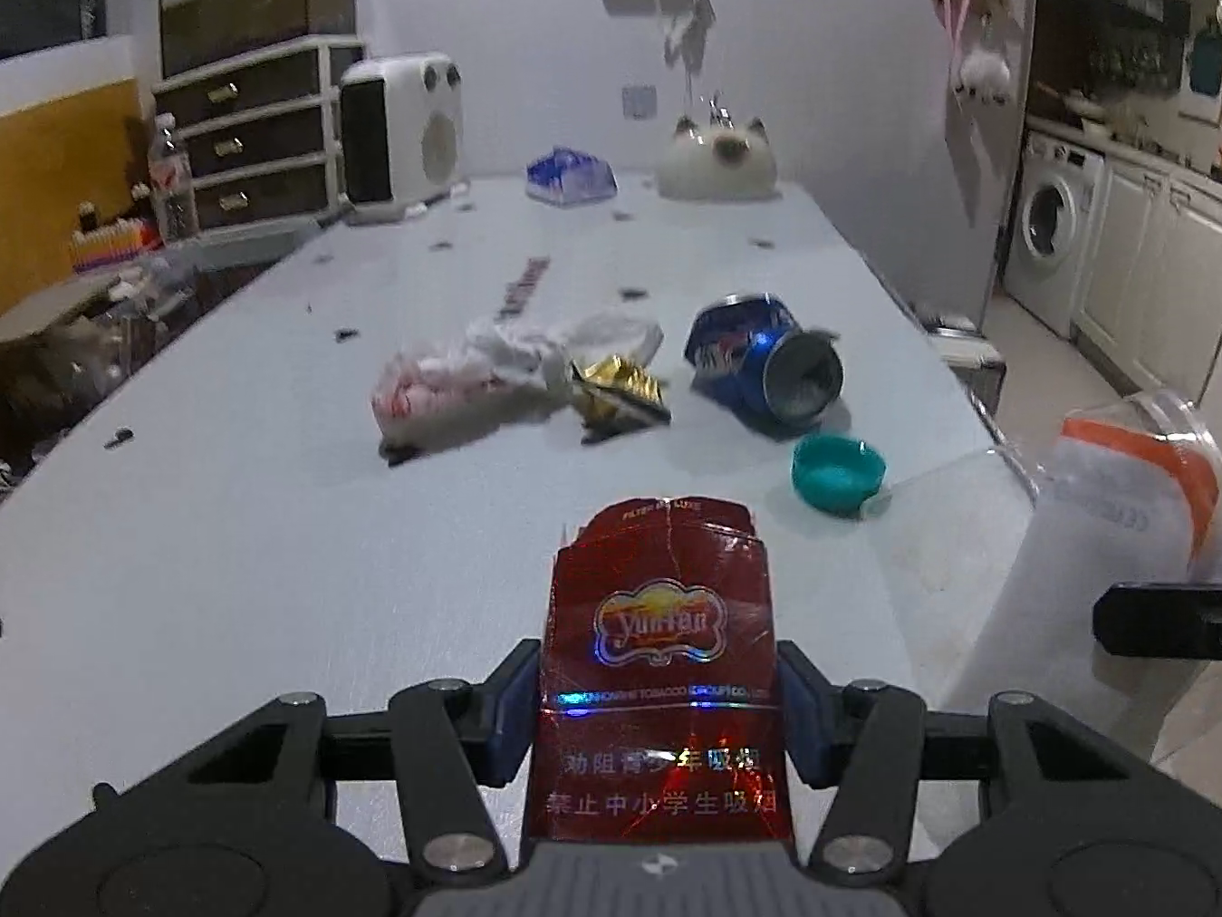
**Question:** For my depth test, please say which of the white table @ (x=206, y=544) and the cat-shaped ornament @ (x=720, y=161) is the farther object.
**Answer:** the cat-shaped ornament

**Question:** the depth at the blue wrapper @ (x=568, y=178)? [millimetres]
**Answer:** 838 millimetres

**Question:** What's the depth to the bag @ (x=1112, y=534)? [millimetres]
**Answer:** 150 millimetres

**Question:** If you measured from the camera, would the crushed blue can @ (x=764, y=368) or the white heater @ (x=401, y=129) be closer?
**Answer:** the crushed blue can

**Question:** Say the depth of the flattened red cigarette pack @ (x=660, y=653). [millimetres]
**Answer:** 138 millimetres

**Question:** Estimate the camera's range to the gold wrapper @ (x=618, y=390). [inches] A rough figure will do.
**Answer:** 16 inches

